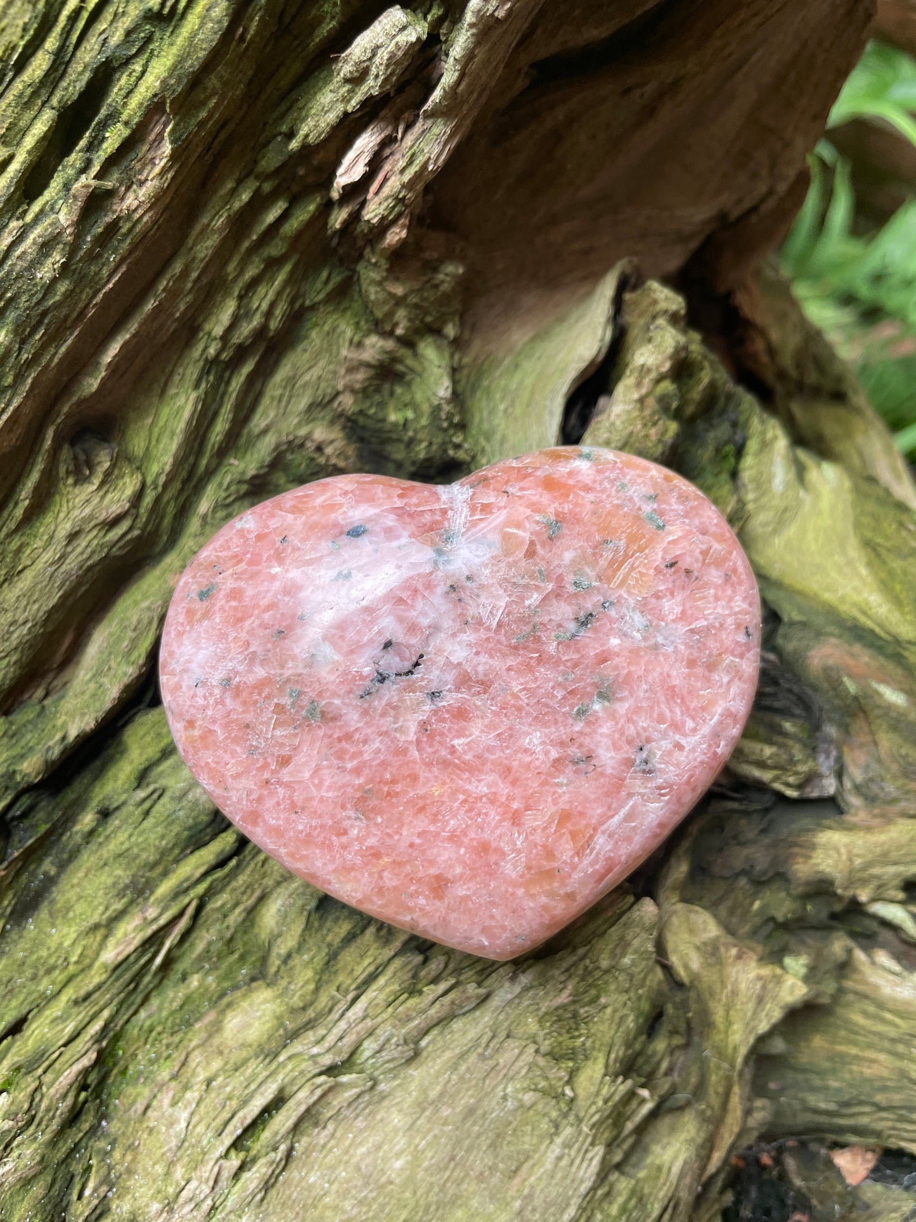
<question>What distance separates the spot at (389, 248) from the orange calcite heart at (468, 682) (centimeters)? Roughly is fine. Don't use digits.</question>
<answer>six centimetres</answer>
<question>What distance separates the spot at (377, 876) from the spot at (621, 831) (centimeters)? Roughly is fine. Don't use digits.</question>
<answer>three centimetres</answer>
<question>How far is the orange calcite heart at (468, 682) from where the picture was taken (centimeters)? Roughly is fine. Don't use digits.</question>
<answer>twelve centimetres</answer>
